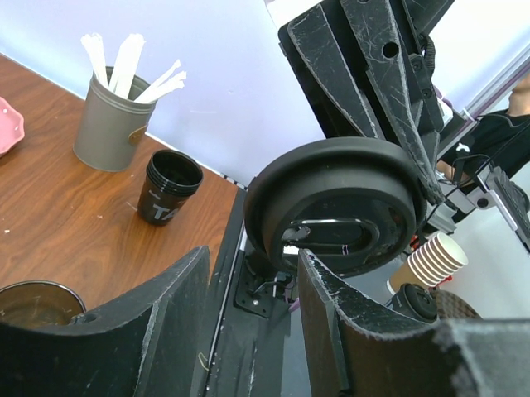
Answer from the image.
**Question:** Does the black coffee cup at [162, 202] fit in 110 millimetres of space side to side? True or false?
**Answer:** true

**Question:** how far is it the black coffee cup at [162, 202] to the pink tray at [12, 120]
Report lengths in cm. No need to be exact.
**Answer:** 30 centimetres

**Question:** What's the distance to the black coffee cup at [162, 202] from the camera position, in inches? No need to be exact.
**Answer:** 20 inches

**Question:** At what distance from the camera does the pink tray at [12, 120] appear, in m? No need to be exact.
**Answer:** 0.54 metres

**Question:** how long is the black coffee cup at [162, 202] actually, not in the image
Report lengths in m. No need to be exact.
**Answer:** 0.13 metres

